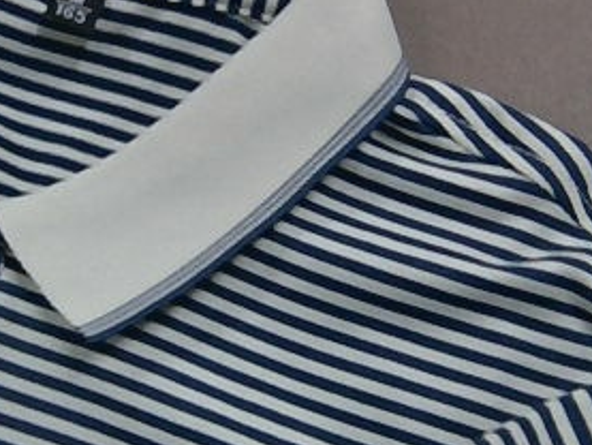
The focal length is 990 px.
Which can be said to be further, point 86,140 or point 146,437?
point 86,140

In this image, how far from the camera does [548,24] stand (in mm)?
287

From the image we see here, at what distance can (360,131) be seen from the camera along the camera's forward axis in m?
0.263

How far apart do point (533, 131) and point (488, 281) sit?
1.61 inches

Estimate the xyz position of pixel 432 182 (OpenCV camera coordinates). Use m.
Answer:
(0.035, -0.010, 0.265)

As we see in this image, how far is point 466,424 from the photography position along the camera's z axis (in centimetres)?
25.2

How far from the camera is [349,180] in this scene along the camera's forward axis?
0.267 metres

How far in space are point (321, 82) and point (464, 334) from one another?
0.245 feet

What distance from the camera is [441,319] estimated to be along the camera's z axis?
0.852 feet

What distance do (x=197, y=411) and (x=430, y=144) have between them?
93mm

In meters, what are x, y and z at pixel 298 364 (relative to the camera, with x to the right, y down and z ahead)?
(0.000, 0.036, 0.255)

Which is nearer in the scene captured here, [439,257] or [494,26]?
[439,257]

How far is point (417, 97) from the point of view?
0.885 feet

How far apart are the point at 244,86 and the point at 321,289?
0.058 m

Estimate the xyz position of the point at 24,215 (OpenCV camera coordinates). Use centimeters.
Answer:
(-7.1, -0.2, 25.3)

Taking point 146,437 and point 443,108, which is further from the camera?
point 443,108

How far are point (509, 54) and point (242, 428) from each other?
0.414 feet

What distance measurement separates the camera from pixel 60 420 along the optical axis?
0.242 meters

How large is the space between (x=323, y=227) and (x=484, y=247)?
41 mm

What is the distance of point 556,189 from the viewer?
26.4 cm

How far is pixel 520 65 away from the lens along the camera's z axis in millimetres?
284
